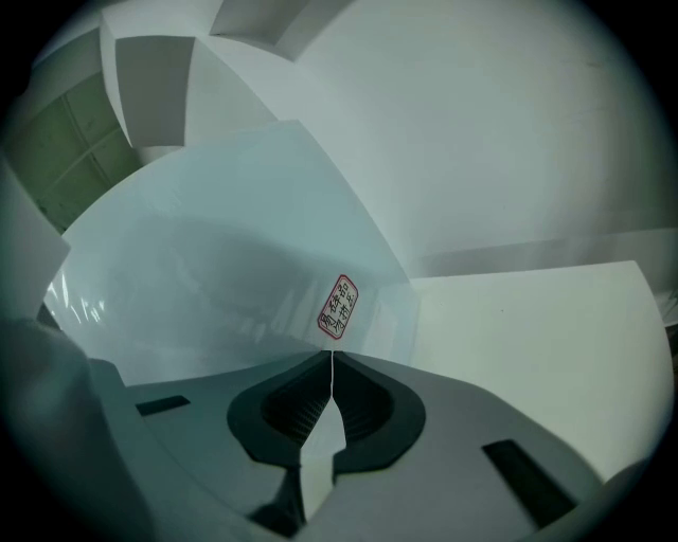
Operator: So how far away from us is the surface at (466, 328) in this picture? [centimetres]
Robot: about 19.1 centimetres
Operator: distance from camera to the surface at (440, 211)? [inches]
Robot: about 13.7 inches
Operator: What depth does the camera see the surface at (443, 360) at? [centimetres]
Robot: about 18.3 centimetres
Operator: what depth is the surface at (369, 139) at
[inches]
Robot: about 12.1 inches
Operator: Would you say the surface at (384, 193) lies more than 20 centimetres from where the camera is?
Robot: yes
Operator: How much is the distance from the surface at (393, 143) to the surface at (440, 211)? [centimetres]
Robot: about 20.0 centimetres
